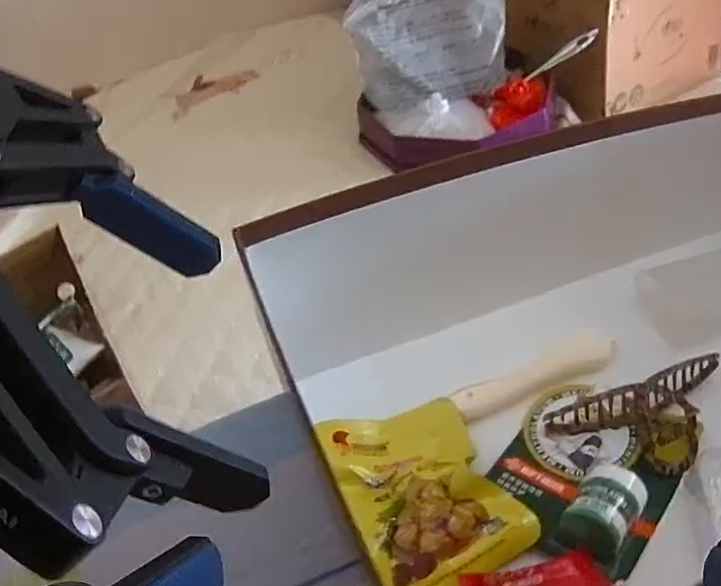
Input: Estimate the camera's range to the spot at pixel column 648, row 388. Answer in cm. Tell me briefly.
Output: Roughly 35.5 cm from the viewpoint.
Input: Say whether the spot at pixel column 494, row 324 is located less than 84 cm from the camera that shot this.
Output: Yep
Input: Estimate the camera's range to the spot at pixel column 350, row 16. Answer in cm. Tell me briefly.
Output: Roughly 107.3 cm.
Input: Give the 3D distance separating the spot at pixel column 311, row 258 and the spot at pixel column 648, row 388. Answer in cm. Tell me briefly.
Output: The distance is about 18.3 cm.
